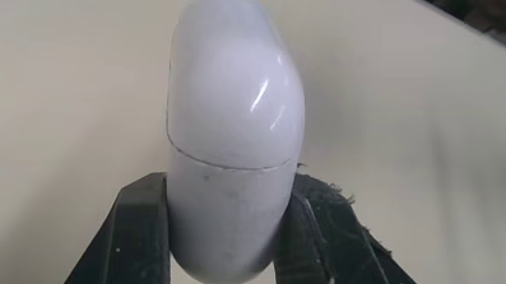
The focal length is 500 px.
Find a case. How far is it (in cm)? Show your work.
Pixel: (232, 153)
Edges: (168, 140), (302, 140)
Size in the image = 302 - 168 = 134 px
True size ≈ 2.0 cm
Distance from the camera = focal length * true size / size in the image = 500 * 2.0 / 134 = 7.5 cm
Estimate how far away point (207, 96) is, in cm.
7.0
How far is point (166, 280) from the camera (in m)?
0.066
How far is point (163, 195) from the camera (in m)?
0.081
